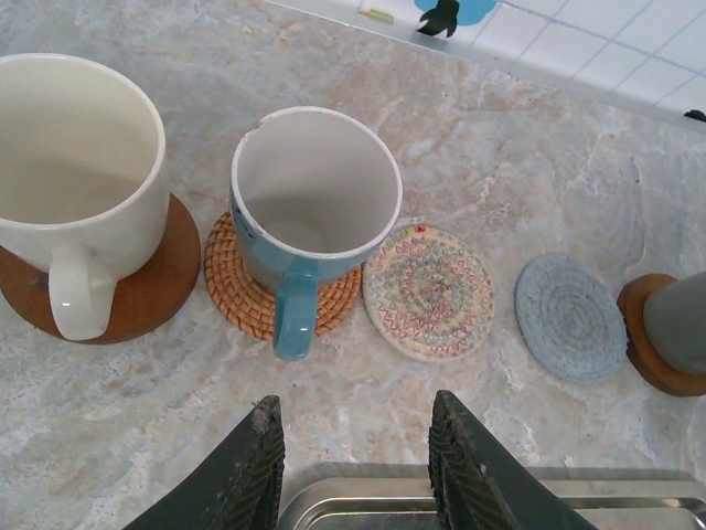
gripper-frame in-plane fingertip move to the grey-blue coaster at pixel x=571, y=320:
right: 0.18 meters and down: 0.13 meters
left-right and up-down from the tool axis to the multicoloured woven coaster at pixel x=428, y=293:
right: 0.05 meters and down: 0.09 meters
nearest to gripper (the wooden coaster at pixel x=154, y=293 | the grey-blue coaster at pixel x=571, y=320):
the wooden coaster
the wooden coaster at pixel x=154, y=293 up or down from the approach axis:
down
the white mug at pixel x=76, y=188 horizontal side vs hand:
left
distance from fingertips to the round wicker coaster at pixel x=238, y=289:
0.20 meters
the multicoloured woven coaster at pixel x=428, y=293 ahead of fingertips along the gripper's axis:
0.21 meters
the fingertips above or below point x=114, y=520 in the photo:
above
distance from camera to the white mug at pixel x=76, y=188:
0.24 meters
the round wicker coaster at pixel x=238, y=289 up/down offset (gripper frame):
down: 0.07 meters
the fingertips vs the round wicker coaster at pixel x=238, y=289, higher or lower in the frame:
lower
